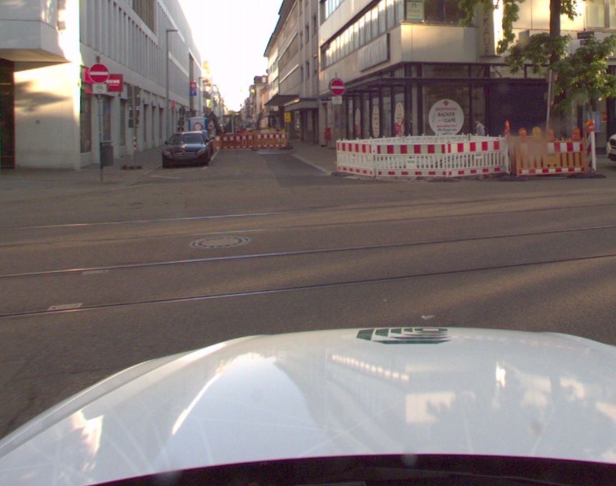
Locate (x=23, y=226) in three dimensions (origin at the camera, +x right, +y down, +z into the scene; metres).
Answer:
(-4.45, -0.35, 9.89)

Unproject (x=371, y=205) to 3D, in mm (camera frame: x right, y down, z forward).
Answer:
(1212, -673, 10296)

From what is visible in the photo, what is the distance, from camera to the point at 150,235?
28.0 feet

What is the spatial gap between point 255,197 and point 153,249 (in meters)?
4.93

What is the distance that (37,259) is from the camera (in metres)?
7.40

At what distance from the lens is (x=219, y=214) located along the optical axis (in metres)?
10.2

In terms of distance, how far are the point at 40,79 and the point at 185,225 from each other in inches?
567

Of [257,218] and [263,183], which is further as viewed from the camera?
[263,183]

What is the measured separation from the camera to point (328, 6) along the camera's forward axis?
33.6 metres

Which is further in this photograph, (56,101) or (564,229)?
(56,101)

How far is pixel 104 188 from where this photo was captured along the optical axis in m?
16.3

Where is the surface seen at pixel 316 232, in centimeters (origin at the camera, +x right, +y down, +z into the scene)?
(17, -17, 815)

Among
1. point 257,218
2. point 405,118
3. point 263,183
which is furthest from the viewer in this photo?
point 405,118

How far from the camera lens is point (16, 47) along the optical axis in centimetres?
1695

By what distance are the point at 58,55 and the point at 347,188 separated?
11.5 meters

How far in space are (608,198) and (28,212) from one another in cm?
1116

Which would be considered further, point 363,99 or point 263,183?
point 363,99

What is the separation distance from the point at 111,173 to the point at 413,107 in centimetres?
1111

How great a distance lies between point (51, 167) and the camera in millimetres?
21116

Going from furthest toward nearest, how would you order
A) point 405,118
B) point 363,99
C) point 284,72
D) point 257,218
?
point 284,72 → point 363,99 → point 405,118 → point 257,218

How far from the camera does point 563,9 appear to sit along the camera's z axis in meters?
15.3

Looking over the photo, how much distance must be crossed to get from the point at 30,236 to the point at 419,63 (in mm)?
14307

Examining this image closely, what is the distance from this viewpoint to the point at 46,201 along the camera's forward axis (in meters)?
13.8
